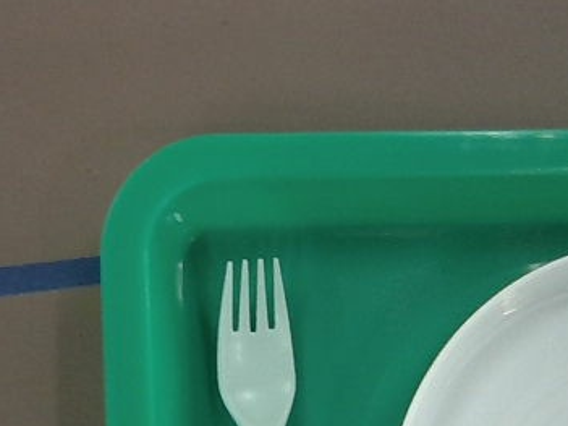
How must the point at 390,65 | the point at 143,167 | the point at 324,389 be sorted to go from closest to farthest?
1. the point at 143,167
2. the point at 324,389
3. the point at 390,65

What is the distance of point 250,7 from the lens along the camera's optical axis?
0.275 m

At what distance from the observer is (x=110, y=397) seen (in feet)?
0.712

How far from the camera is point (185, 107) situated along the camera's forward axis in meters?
0.265

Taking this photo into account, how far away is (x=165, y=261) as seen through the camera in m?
0.239

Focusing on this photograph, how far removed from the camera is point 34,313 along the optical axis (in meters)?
0.247

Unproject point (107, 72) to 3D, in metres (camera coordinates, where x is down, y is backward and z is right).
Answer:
(-0.049, -0.264, -0.062)

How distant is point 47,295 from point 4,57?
0.085 m

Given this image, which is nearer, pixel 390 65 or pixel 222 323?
pixel 222 323

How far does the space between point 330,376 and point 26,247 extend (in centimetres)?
11.2

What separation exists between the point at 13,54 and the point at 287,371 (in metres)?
0.144

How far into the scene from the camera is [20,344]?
244 millimetres

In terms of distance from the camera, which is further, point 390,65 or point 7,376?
point 390,65

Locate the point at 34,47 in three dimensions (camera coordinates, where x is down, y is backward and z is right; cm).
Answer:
(-5.8, -26.1, -8.7)

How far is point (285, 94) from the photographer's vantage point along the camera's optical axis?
10.68 inches

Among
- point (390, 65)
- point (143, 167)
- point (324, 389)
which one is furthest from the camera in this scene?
point (390, 65)

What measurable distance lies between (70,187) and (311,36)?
0.101 meters

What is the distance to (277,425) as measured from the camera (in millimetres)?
240

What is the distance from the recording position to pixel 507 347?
0.249m

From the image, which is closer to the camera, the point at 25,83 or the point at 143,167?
the point at 143,167

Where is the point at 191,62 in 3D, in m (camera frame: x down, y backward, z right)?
(-0.053, -0.268, -0.033)

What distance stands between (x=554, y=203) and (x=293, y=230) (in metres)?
0.087

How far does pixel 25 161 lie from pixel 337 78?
0.373 ft
